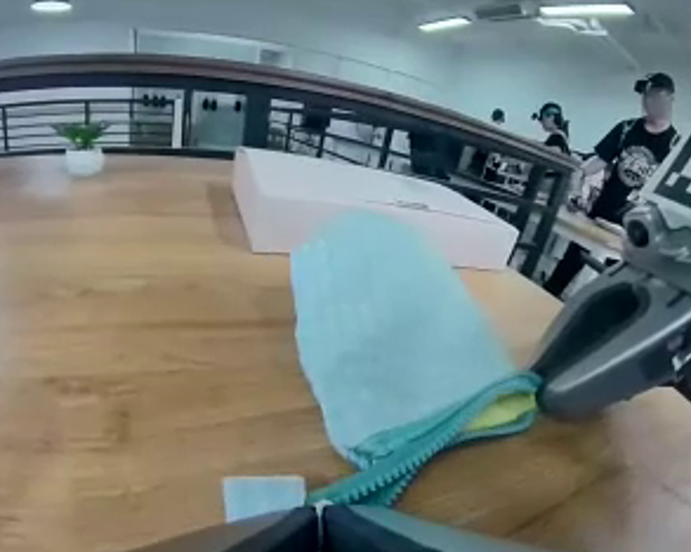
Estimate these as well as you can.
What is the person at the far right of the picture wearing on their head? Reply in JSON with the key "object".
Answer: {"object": "black cap"}
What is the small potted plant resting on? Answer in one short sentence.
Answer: The potted plant is resting on the wooden table.
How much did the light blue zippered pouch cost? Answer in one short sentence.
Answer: The photo doesn't show what the pouch cost, so I can't tell.
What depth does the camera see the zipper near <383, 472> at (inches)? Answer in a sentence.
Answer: The distance from the camera to the zipper near <383, 472> is 5.2 inches.
